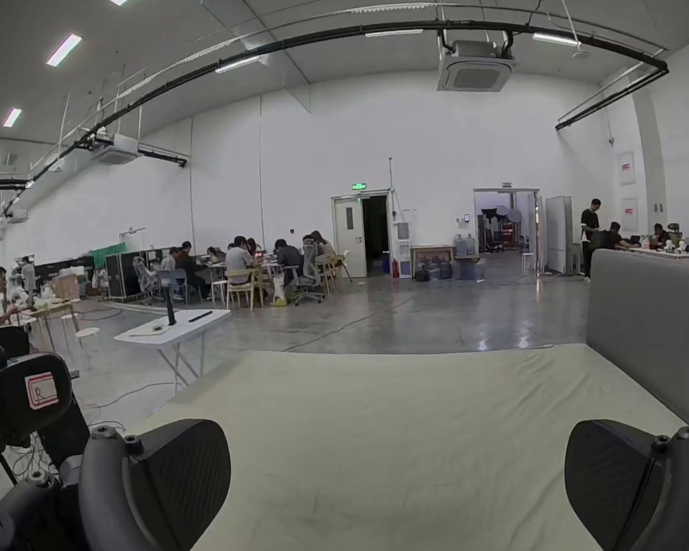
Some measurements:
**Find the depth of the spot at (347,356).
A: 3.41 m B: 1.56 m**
B: 1.56 m

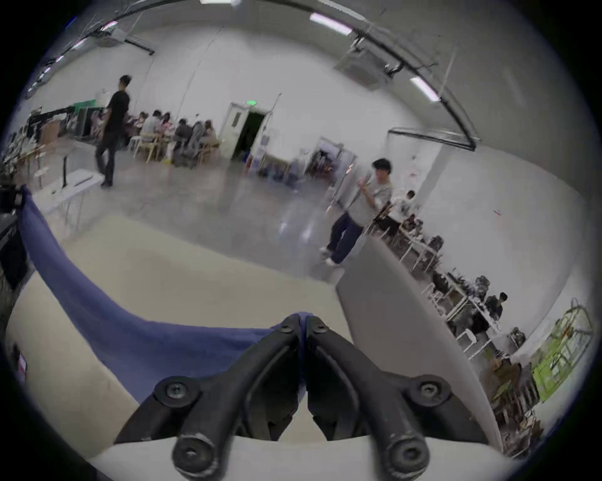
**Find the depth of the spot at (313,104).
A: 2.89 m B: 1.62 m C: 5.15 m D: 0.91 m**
C: 5.15 m

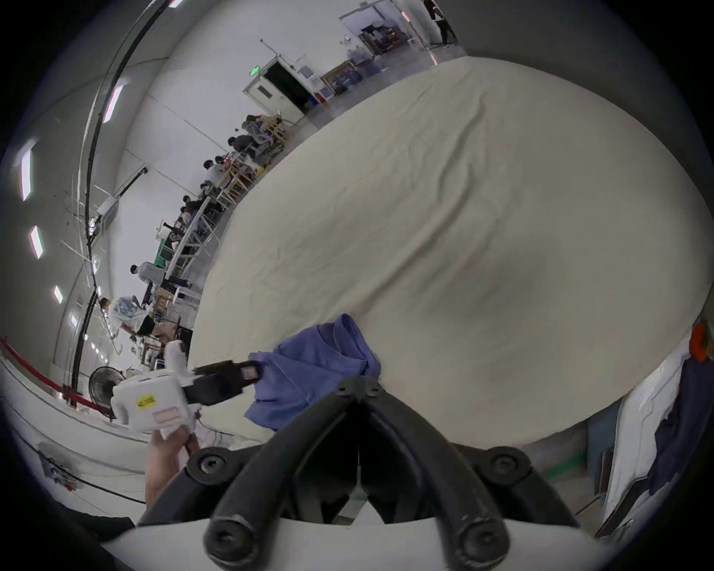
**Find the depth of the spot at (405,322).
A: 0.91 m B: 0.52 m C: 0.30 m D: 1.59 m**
C: 0.30 m

